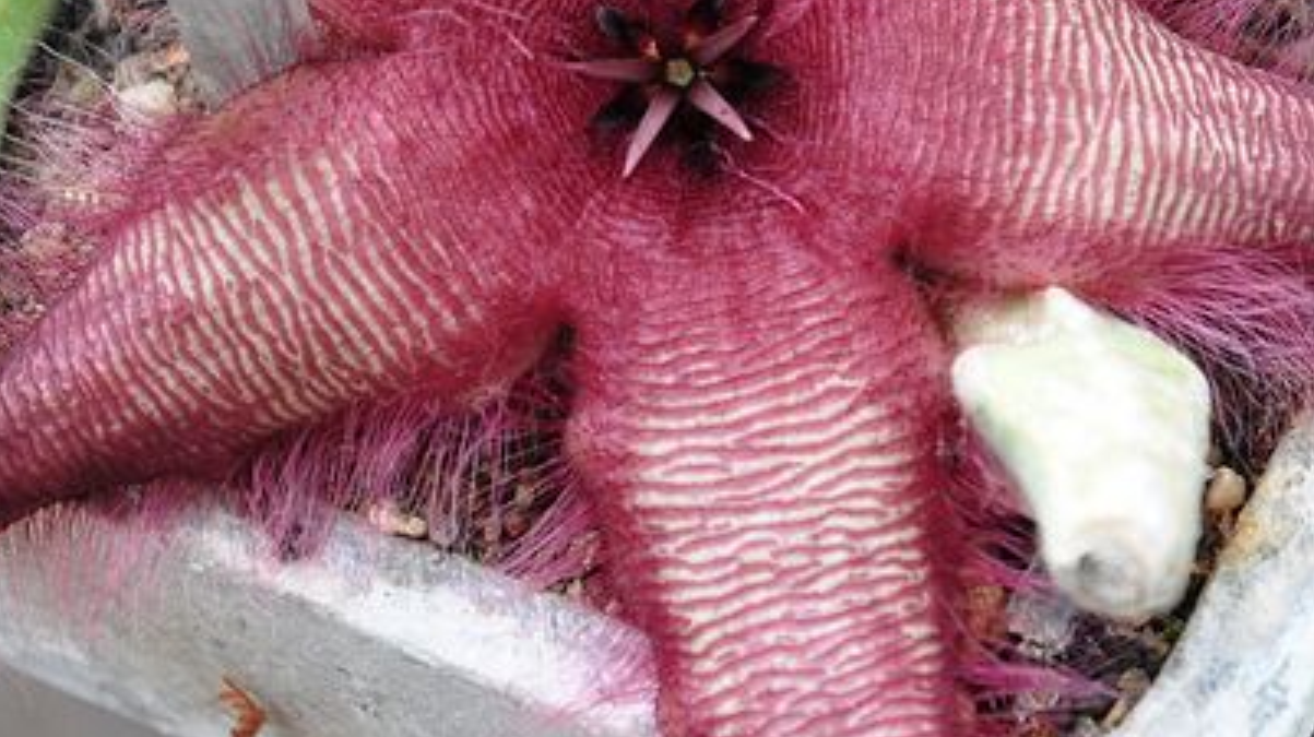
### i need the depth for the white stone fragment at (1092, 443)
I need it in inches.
It's 12.6 in away.

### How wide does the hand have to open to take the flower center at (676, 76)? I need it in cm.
roughly 1.8 cm

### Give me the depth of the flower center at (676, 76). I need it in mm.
Maybe 362 mm.

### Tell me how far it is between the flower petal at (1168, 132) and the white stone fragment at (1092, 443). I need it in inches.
Around 1.4 in, point to point.

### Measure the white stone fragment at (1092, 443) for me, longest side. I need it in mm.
Best guess, 29 mm.

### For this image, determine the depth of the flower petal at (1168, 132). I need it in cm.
Somewhere near 34.4 cm.

